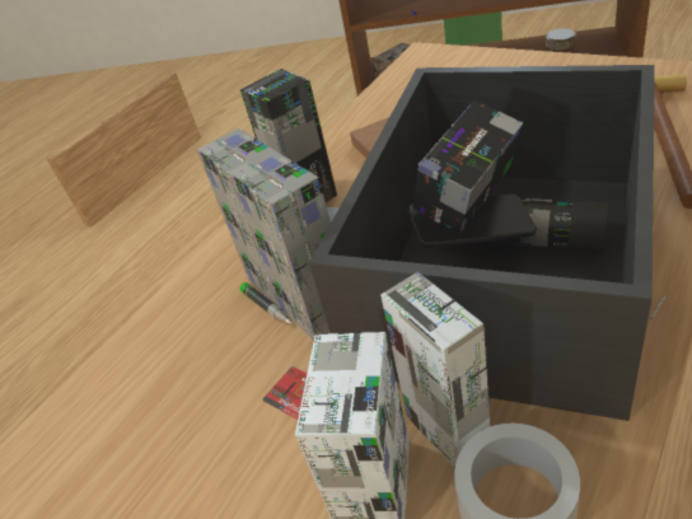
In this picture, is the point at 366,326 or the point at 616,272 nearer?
the point at 366,326

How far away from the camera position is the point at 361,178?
69.6 cm

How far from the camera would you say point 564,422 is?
24.34 inches

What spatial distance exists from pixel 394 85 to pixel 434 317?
0.802m

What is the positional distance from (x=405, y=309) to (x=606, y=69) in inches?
18.28

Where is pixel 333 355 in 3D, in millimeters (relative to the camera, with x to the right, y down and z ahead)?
(-10, 78, 518)

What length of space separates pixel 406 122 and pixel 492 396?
1.179 feet

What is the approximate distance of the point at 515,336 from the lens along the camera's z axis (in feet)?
1.900

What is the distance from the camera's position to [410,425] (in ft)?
2.131

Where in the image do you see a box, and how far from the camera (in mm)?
[290,122], 862 mm

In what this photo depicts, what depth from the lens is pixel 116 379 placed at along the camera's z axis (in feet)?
2.546

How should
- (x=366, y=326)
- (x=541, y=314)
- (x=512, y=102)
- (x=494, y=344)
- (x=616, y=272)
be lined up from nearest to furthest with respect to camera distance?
(x=541, y=314)
(x=494, y=344)
(x=366, y=326)
(x=616, y=272)
(x=512, y=102)

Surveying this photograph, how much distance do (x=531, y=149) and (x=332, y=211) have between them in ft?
0.955

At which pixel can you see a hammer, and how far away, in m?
[672,143], 0.878 m

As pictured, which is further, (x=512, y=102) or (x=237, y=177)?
(x=512, y=102)

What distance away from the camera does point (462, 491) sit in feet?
1.758

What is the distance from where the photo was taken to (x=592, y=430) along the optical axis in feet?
1.990

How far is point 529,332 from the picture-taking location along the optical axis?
56.9cm

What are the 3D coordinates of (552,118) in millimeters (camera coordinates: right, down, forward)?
(276, -187, 840)
